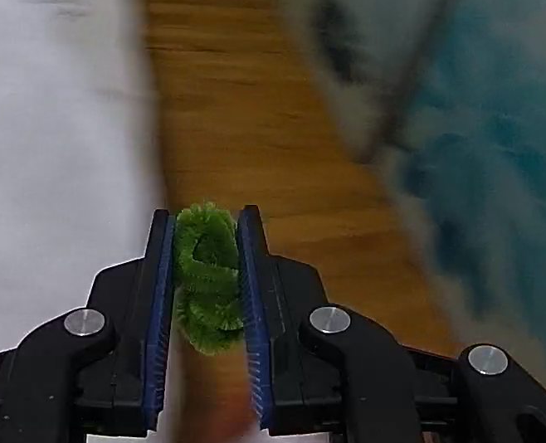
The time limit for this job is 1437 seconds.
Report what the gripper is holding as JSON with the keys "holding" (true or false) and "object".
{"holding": true, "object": "fuzzy green object"}
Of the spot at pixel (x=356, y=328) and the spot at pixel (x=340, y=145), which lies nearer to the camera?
spot at pixel (x=356, y=328)
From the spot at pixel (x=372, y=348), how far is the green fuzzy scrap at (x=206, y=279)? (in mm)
41
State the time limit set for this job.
1437 seconds
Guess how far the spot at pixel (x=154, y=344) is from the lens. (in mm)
78
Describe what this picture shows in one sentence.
A black two-fingered gripper holds a fuzzy green object above a blurry brown wood-like surface, with a white area on the left and a teal-and-pale patterned area on the right.
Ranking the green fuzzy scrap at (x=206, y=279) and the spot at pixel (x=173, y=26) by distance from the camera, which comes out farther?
spot at pixel (x=173, y=26)
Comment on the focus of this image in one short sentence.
The gripper is fairly sharp, but the background is blurry.
